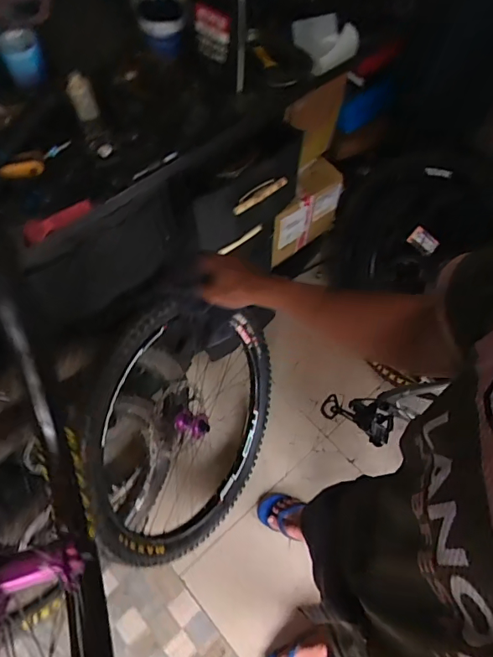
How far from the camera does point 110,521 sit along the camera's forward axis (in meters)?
1.02

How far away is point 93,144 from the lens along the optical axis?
2.903 feet

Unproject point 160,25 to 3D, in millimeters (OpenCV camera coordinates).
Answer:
(-179, -633, 983)

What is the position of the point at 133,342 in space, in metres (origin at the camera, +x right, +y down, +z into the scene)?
(-0.231, 0.028, 0.963)

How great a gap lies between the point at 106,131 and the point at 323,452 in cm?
108.6

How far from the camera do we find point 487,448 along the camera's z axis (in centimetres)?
25.9

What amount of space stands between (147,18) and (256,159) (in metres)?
0.37

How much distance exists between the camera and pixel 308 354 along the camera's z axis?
1521 millimetres

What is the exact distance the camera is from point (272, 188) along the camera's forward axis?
1.01 meters

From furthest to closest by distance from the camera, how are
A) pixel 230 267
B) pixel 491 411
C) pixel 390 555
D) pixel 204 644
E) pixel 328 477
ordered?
1. pixel 328 477
2. pixel 204 644
3. pixel 230 267
4. pixel 390 555
5. pixel 491 411

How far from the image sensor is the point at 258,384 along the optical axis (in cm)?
142.8

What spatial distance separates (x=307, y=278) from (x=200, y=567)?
1.04 meters

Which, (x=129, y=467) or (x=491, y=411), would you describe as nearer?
(x=491, y=411)

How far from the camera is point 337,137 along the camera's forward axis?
1.43 metres

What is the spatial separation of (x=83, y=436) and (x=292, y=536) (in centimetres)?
71.6

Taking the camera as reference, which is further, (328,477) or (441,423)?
(328,477)

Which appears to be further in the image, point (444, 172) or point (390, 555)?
point (444, 172)

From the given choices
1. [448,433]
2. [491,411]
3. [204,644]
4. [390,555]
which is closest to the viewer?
[491,411]

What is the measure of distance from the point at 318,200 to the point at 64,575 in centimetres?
125.9

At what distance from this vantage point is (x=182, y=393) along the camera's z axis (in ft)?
3.97

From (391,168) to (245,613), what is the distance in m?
1.32

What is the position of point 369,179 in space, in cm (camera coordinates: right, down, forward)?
(39.4, -47.7, 151.0)

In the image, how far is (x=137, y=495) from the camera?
52.69 inches
